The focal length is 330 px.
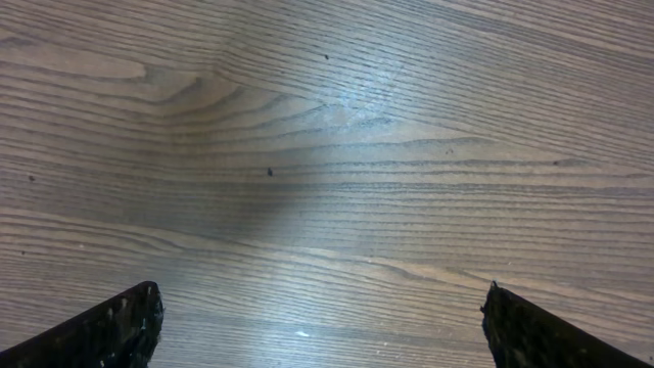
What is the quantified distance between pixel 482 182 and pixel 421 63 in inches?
4.55

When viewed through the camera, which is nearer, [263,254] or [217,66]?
[217,66]

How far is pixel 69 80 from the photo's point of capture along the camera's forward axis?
0.764ft

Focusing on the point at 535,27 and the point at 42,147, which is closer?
the point at 42,147

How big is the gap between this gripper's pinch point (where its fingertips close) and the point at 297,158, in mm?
180

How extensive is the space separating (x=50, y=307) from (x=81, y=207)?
0.297ft

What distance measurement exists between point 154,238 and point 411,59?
248 mm

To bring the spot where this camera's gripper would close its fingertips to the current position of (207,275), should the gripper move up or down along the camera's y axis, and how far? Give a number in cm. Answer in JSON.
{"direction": "down", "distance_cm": 4.2}

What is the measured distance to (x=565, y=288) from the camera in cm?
32.7

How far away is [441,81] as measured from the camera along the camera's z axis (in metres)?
0.267

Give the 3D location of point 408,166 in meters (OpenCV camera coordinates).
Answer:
(0.066, -0.016, 0.278)

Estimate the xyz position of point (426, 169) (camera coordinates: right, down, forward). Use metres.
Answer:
(0.083, -0.013, 0.281)

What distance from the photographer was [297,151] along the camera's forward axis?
0.866ft

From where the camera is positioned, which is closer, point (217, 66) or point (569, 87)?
point (217, 66)

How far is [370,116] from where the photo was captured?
0.265 metres

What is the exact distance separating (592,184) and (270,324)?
322mm

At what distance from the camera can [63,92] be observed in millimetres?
234

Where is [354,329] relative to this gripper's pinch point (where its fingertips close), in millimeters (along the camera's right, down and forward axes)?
(24, 100, 211)

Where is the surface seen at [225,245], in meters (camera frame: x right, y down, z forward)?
(-0.085, 0.050, 0.273)

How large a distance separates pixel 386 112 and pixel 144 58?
0.604ft

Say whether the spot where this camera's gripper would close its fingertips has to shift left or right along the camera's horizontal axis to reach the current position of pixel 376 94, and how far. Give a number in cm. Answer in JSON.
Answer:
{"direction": "right", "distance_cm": 3.9}

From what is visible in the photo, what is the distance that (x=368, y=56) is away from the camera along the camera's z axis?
0.255 metres

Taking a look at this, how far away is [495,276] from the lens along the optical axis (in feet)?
1.027

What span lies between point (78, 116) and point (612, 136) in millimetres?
443

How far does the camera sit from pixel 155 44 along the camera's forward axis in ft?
0.771
